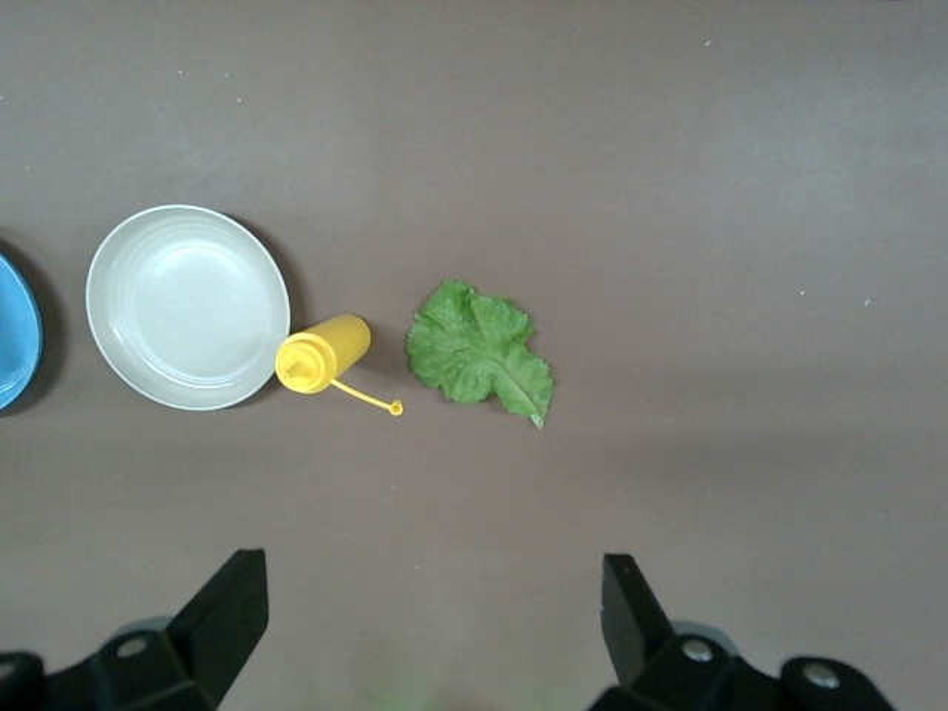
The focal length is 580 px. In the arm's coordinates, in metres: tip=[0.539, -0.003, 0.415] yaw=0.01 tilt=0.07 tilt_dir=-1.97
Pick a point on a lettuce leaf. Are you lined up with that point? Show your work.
Lettuce leaf: at (465, 344)
Going straight down, the gripper lands at: (473, 346)
Gap right in the picture ≈ -0.008 m
Gap up in the picture ≈ 0.002 m
Picture right, in the arm's axes = (cos(yaw), sin(yaw)) = (cos(0.01), sin(0.01)) = (1.000, 0.010)
Picture up, in the arm's axes = (-sin(yaw), cos(yaw)) = (-0.010, 1.000)
Move = gap right × picture right + gap up × picture up = -0.008 × (1.000, 0.010) + 0.002 × (-0.010, 1.000) = (-0.008, 0.002) m
Goal = tip + move = (0.539, -0.003) + (-0.008, 0.002) = (0.531, -0.001) m
Distance to move = √((-0.008)² + 0.002²) = 0.008 m
Lined up (within 0.02 m)? 0.008 < 0.02, so yes
